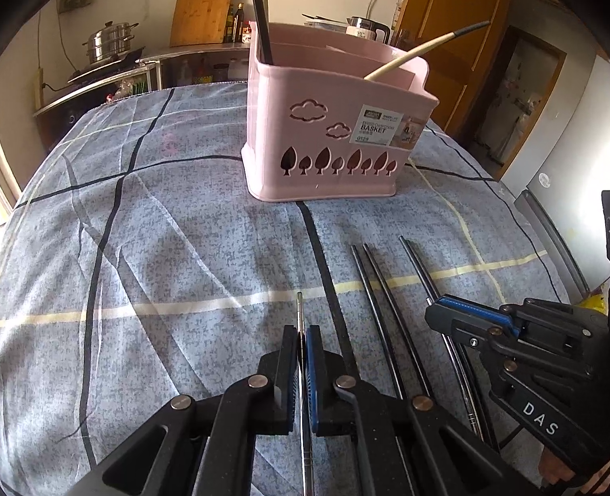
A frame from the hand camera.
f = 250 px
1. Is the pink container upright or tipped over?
The pink container is standing upright.
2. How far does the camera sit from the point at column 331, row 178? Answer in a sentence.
The camera sees the point at column 331, row 178 at a depth of 20.4 cm.
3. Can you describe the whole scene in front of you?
I'm looking at a table covered with a blue-grey cloth, with a pink plastic basket standing on it and several thin sticks lying nearby. My black gripper is in the foreground, with a thin metallic stick between its fingers. Behind the table there is a counter with a steel pot, and a wooden door stands to the right.
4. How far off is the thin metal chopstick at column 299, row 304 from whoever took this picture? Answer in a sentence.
By my estimate, the thin metal chopstick at column 299, row 304 is 14.2 cm from the camera.
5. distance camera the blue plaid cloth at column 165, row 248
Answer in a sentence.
The distance between the camera and the blue plaid cloth at column 165, row 248 comes out to 15.1 cm.
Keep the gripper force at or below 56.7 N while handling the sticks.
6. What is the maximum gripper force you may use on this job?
56.7 N
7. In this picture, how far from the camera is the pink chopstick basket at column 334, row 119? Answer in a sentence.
Along the camera's viewing axis, the pink chopstick basket at column 334, row 119 is 15.8 cm out.
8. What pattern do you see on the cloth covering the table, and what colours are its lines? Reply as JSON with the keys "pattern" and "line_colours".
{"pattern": "crossing lines in a large check", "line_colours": ["black", "cream"]}
